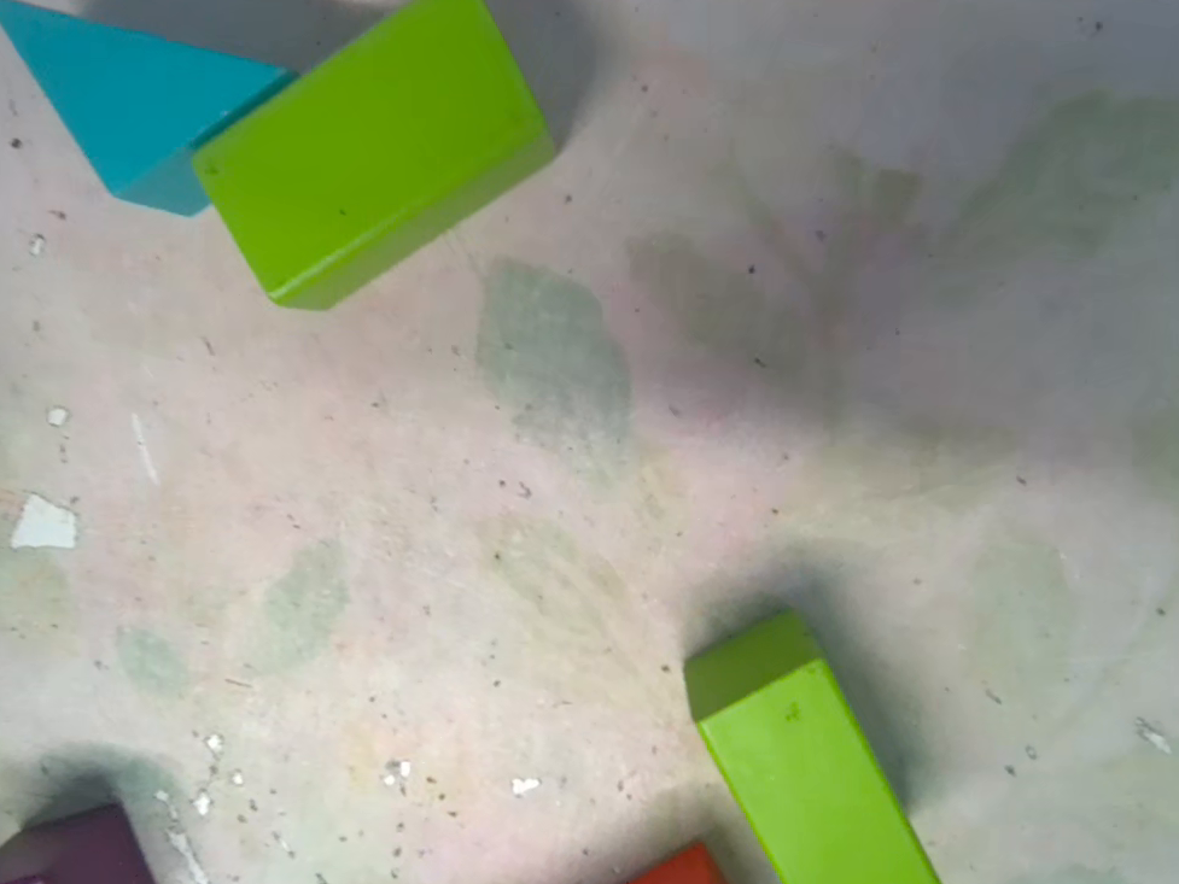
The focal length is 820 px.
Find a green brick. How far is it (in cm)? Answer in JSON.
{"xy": [403, 132], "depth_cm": 14.9}
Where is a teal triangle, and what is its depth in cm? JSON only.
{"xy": [146, 97], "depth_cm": 15.0}
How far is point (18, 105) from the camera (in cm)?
18.0
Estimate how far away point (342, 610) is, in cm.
19.7
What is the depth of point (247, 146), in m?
0.150
